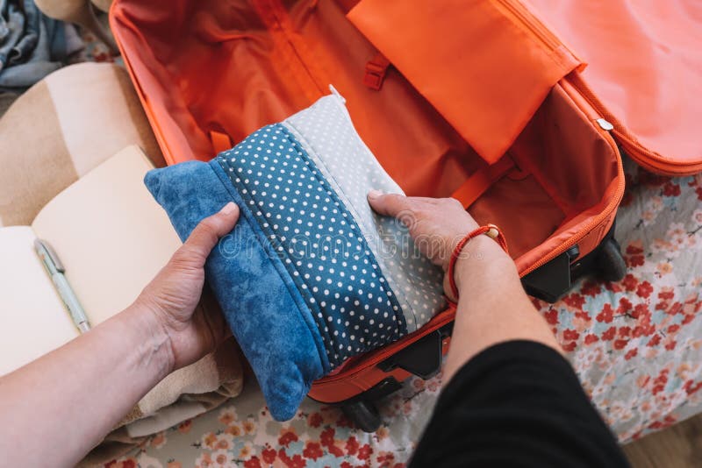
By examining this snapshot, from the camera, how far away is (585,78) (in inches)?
30.1

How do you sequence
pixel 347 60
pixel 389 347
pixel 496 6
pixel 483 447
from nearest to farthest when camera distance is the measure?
pixel 483 447 < pixel 389 347 < pixel 496 6 < pixel 347 60

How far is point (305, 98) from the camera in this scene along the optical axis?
3.35ft

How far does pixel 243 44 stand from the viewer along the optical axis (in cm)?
105

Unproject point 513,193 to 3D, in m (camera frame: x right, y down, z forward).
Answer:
(0.29, -0.07, 0.88)

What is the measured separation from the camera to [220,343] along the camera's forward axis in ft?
2.46

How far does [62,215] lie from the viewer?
2.67 feet

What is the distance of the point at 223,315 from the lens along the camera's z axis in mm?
735

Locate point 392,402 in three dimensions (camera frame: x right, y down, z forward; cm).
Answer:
(7, 28, 82)

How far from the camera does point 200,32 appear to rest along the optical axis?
1.02 m

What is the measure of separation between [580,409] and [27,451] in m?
0.50

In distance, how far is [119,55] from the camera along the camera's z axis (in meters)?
1.15

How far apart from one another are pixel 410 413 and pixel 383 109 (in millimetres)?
555

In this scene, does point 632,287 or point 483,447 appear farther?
point 632,287

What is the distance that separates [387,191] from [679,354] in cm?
61

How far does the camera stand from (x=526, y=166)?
86cm

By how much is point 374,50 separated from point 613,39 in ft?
1.36

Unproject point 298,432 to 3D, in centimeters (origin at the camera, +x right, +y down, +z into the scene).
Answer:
(-8, 32, 80)

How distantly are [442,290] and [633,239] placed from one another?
43 centimetres

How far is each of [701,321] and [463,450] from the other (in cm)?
75

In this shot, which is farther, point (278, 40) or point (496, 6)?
point (278, 40)

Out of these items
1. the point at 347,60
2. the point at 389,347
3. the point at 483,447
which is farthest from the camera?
the point at 347,60

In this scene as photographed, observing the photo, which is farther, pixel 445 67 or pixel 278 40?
pixel 278 40
